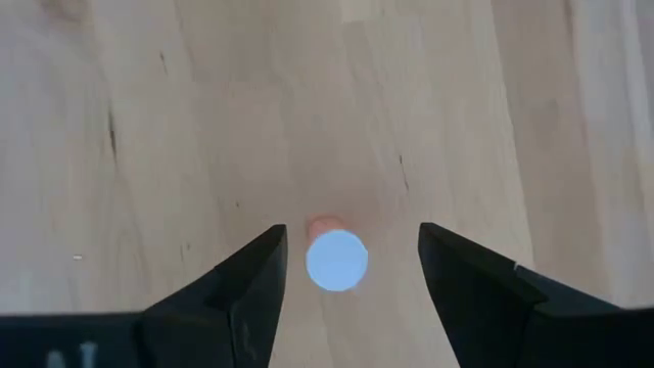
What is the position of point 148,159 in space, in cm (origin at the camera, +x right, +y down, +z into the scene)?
(-10.8, -1.4, 19.9)

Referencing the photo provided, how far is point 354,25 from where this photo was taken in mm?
202

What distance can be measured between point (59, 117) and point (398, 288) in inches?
9.06

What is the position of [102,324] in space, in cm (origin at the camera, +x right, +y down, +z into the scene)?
(-2.3, 1.5, 3.4)

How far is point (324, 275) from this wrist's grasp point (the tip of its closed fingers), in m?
0.039

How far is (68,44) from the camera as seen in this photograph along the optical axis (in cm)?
19.4

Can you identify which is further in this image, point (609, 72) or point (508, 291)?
point (609, 72)

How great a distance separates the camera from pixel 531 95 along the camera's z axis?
8.24 inches

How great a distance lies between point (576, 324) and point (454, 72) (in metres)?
0.186

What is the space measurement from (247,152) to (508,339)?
16.9cm

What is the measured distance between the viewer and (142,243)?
0.659 feet

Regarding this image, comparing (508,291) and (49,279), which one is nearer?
(508,291)

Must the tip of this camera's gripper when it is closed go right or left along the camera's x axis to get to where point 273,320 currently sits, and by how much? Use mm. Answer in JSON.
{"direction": "left", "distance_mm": 25}

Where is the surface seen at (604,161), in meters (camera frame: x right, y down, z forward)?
(0.180, -0.015, 0.213)

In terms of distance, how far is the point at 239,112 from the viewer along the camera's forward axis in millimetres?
201

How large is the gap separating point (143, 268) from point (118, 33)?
141 millimetres

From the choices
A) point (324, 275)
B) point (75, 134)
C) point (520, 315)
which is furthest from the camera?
point (75, 134)

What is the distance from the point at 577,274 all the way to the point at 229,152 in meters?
0.237

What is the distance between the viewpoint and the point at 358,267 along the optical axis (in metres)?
0.142

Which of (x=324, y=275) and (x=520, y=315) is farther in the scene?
(x=324, y=275)

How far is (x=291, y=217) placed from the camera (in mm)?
205

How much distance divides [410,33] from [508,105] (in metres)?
0.077

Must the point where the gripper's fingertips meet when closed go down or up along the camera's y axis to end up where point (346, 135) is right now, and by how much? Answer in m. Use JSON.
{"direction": "up", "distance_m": 0.048}

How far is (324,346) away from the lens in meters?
0.209

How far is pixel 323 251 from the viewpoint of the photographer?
14.1 centimetres

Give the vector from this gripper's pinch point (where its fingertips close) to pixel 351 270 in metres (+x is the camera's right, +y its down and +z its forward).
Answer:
(-0.001, 0.018, 0.032)

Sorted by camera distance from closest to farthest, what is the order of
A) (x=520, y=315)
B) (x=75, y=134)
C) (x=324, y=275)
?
1. (x=520, y=315)
2. (x=324, y=275)
3. (x=75, y=134)
